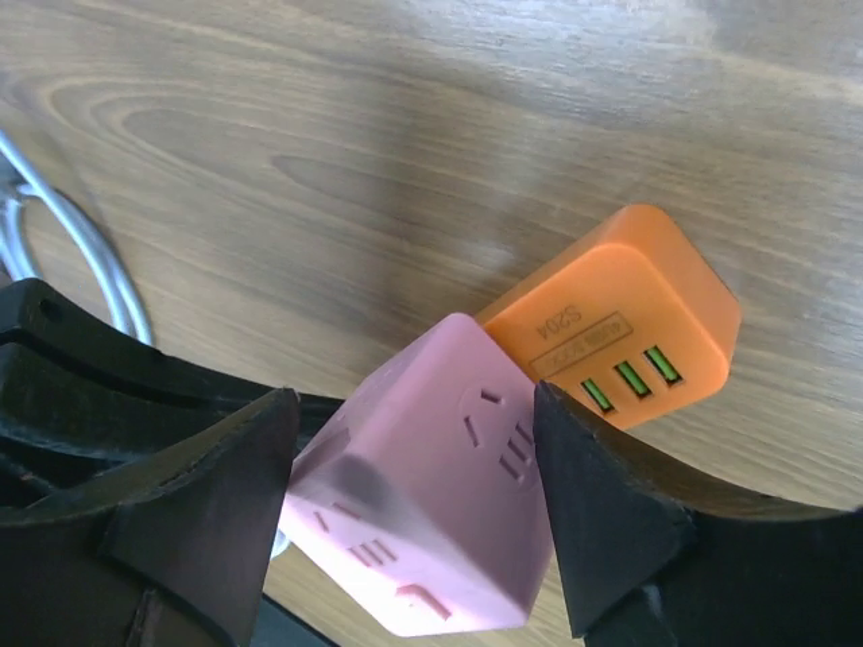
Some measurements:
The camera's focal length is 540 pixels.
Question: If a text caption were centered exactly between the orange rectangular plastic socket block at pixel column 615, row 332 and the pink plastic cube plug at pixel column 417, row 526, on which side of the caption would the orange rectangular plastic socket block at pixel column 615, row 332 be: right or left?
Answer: Right

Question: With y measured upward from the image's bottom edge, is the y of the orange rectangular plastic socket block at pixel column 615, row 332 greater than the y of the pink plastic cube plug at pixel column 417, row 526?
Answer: Yes

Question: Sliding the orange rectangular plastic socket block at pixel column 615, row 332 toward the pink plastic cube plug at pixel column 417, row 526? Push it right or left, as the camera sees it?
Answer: Left

